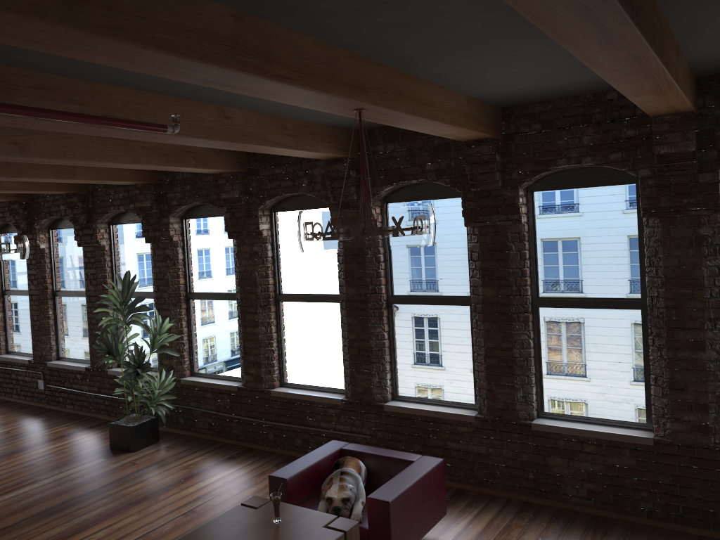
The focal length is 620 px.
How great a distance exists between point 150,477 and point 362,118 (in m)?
4.59

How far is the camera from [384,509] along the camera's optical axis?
13.7ft

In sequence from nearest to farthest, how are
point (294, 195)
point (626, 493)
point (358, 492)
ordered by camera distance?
point (358, 492) → point (626, 493) → point (294, 195)

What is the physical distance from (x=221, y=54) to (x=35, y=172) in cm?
472

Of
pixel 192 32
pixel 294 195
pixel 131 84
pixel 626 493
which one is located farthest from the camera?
pixel 294 195

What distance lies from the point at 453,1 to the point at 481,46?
77 centimetres

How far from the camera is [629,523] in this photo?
16.0 feet

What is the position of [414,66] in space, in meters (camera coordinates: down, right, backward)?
(-1.05, 0.33, -3.75)

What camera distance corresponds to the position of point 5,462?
7.08 metres

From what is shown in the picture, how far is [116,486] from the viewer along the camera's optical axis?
619 centimetres

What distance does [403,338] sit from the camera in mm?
6176

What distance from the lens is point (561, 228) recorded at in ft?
17.4

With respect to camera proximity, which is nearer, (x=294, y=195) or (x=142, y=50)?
(x=142, y=50)

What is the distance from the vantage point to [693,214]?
4601 mm

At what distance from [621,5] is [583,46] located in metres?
0.47

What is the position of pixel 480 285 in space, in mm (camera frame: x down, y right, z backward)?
(390, 1071, -5532)

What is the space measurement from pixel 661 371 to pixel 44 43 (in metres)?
4.63

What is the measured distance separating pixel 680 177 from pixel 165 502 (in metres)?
5.19

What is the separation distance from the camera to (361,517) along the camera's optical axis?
4384mm

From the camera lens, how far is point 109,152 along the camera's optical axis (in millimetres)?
5443

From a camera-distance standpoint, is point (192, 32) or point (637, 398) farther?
point (637, 398)

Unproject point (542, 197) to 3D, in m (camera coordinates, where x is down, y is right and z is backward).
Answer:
(-0.38, 1.58, -5.39)

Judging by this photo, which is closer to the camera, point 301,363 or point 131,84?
point 131,84
